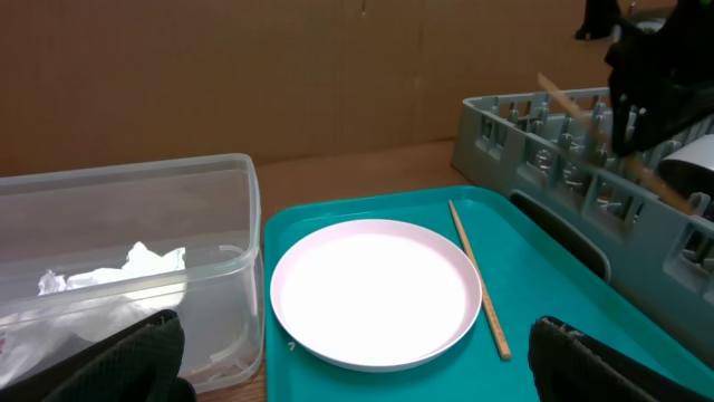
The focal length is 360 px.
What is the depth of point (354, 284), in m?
0.344
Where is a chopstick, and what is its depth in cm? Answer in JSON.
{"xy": [488, 304], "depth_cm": 32.3}
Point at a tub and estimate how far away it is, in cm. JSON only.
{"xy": [134, 223], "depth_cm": 36.6}
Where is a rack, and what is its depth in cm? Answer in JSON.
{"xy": [536, 145], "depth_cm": 41.9}
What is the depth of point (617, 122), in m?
0.324
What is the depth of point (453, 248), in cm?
36.2
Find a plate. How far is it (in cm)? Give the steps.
Position in the image: (374, 293)
Opposite edges: (270, 295), (481, 295)
Size in the image = 481 − 270 = 211 px
Physical size ≈ 18.1 cm
Distance = focal length × physical size / size in the image = 360 × 18.1 / 211 = 30.9 cm
